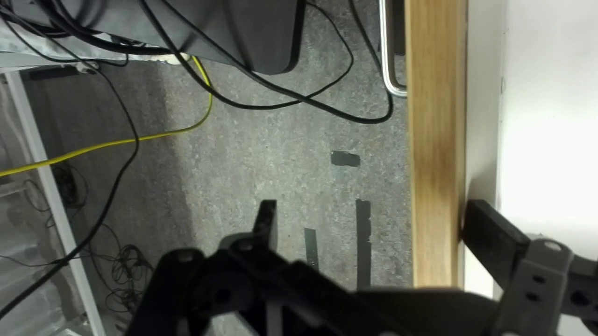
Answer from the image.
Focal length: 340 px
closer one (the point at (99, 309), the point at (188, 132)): point at (188, 132)
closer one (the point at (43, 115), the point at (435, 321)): point at (435, 321)
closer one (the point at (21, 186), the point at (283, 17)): point at (283, 17)
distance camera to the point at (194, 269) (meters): 0.10
